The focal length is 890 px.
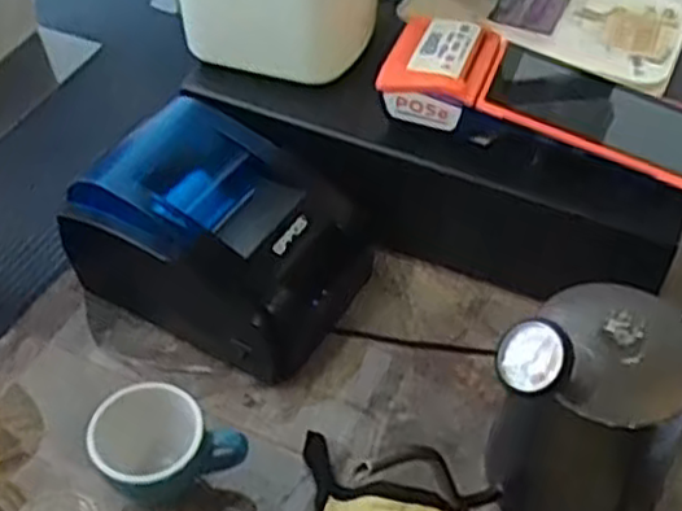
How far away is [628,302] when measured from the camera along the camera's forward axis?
46.2 cm

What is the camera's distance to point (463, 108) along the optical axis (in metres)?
0.57

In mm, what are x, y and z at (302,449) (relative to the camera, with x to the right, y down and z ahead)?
(-24, 121, 556)

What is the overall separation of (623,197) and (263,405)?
26.9 centimetres

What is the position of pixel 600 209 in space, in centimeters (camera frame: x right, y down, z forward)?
(16.7, -3.0, 57.0)

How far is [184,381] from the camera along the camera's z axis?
589 millimetres

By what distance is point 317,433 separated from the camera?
55.9 cm

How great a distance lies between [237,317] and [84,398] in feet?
0.39

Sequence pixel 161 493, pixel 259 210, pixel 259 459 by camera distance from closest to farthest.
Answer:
pixel 161 493
pixel 259 459
pixel 259 210

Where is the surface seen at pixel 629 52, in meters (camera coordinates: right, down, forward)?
(0.213, -0.150, 0.658)

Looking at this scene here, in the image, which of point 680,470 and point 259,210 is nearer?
point 680,470

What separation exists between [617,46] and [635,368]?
1.044 ft

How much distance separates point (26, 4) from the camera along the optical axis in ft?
2.61

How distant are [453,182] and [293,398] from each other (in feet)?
0.58

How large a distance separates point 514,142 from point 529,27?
0.14 meters

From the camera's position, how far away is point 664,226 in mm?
561

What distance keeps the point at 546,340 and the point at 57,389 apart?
334 millimetres

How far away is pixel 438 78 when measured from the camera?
1.853ft

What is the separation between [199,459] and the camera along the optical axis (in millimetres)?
502

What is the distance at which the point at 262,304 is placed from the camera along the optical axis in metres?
0.55

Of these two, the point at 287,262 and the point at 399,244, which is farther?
the point at 399,244

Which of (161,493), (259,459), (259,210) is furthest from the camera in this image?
(259,210)
